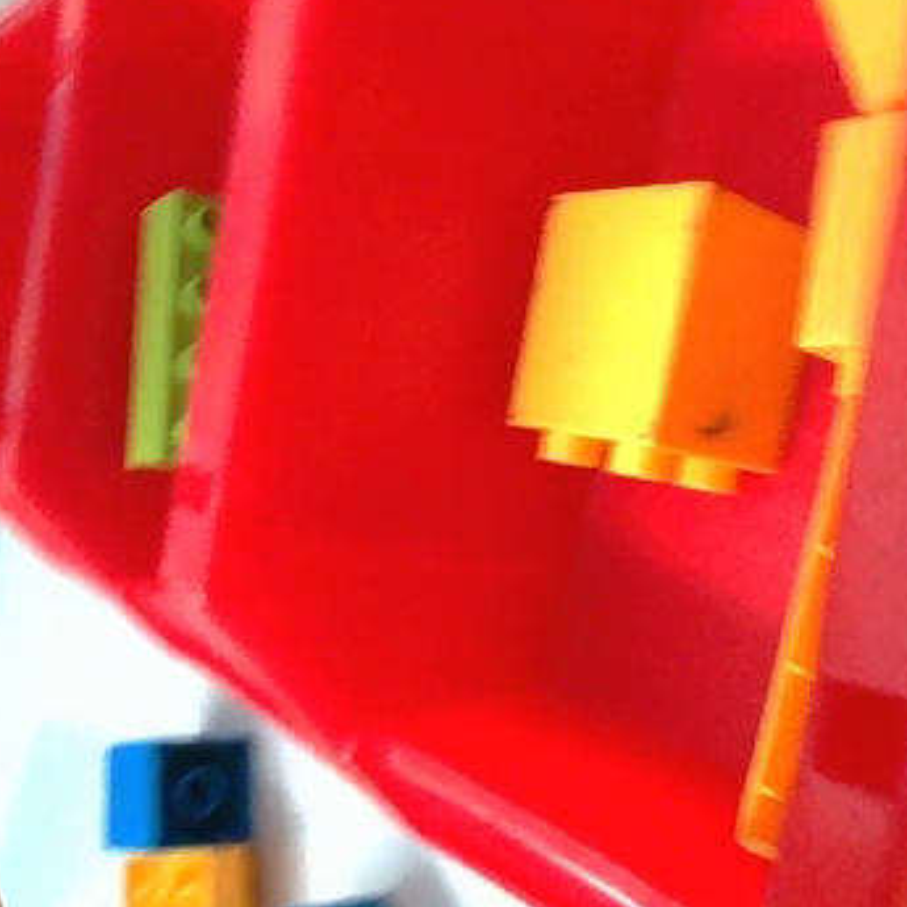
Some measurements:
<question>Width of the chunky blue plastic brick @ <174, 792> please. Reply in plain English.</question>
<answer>A gripper closing on the chunky blue plastic brick @ <174, 792> needs an opening of about 3.0 centimeters.</answer>
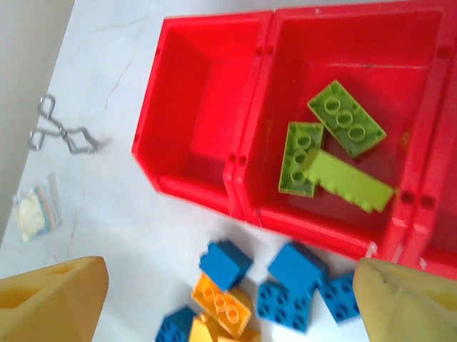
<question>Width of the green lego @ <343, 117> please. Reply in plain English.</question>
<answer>A gripper closing on the green lego @ <343, 117> needs an opening of about 3.2 centimeters.</answer>
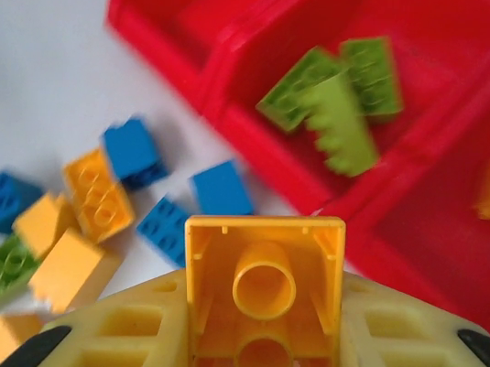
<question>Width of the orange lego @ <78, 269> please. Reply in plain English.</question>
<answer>A gripper closing on the orange lego @ <78, 269> needs an opening of about 4.2 centimeters.</answer>
